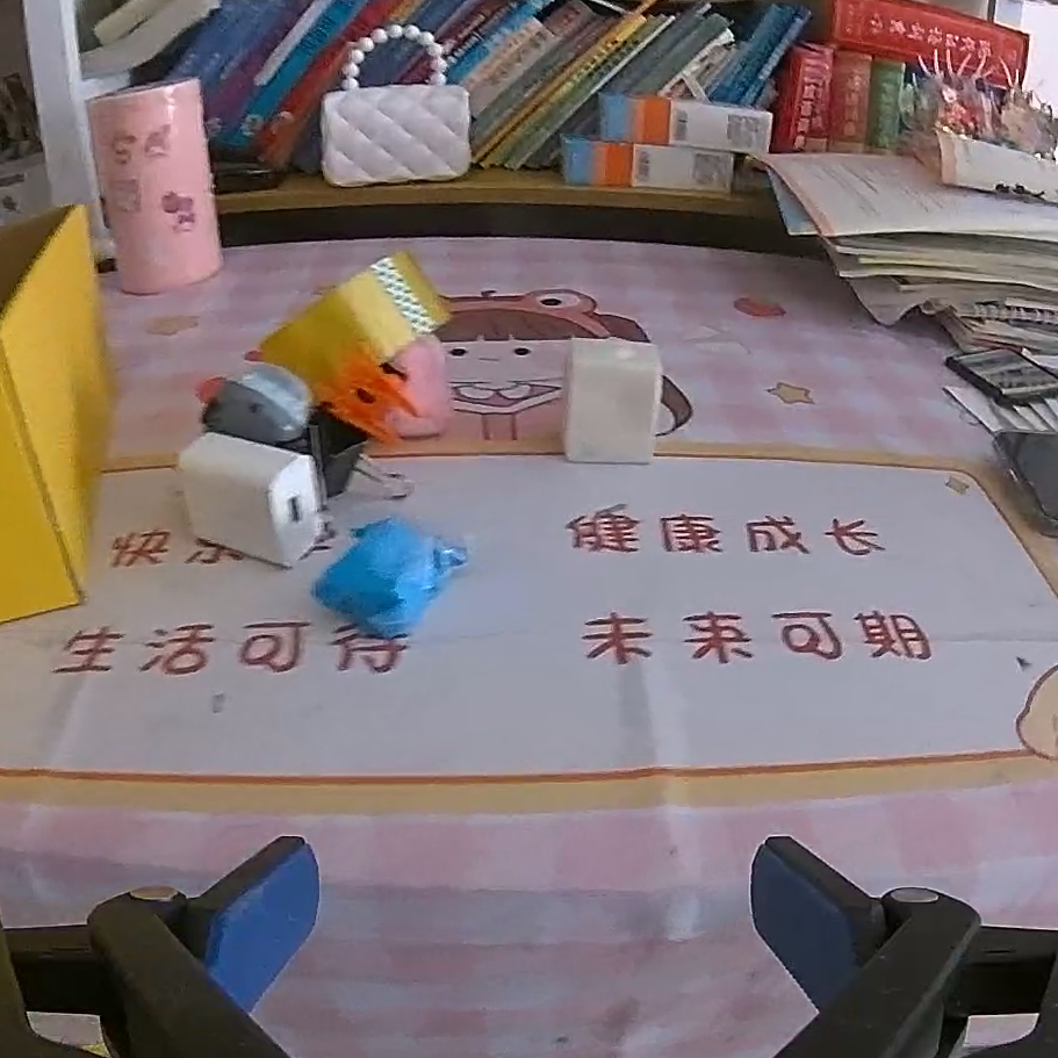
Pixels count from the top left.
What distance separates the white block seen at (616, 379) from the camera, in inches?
14.4 inches

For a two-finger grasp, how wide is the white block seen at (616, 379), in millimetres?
41 millimetres

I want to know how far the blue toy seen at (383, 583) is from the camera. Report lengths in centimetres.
29.7 centimetres

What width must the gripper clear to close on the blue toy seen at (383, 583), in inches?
1.4 inches

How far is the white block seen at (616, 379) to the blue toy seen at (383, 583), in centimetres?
14.7 centimetres

